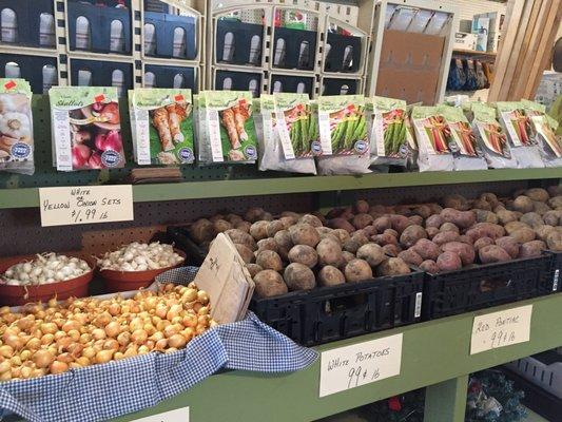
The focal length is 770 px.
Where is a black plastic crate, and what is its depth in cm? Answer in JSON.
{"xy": [486, 286], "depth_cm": 198.0}
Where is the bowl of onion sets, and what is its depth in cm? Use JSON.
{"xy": [137, 265], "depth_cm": 191.2}
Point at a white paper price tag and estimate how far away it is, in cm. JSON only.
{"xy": [85, 205], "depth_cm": 179.2}
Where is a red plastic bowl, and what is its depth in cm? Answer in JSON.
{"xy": [134, 277], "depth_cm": 189.1}
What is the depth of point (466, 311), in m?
1.88
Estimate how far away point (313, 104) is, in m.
2.16
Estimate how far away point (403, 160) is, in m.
2.27
